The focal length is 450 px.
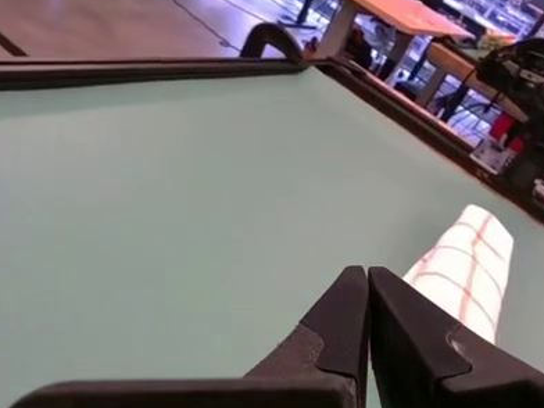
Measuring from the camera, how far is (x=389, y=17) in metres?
1.798

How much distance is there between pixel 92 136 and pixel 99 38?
7.046 ft

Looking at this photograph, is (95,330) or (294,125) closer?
(95,330)

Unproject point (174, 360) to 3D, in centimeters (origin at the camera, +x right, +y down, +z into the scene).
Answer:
(-4.9, 7.9, 23.3)

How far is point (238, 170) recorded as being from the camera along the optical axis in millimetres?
414

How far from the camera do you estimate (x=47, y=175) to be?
1.015 feet

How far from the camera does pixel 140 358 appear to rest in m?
0.227

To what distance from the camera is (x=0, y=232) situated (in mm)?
259

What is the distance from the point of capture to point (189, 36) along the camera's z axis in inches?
109.77

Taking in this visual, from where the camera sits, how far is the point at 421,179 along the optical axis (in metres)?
0.584

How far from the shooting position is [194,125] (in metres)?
0.446

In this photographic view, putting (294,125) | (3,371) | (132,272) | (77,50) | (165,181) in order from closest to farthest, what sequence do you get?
(3,371) → (132,272) → (165,181) → (294,125) → (77,50)

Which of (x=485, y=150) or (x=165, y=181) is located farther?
(x=485, y=150)

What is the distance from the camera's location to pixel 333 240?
0.382 metres

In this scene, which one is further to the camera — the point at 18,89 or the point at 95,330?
the point at 18,89

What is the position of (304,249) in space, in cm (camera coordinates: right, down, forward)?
(2.7, 3.6, 35.7)

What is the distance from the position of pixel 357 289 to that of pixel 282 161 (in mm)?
378

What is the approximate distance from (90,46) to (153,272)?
214.9cm

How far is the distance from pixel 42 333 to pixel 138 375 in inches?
1.88

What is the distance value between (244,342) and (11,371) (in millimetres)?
111

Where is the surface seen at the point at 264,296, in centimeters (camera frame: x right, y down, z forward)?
(-0.4, 6.0, 29.6)

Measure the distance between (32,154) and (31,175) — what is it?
0.077 feet

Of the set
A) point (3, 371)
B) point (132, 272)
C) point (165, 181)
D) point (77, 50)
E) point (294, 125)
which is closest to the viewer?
point (3, 371)
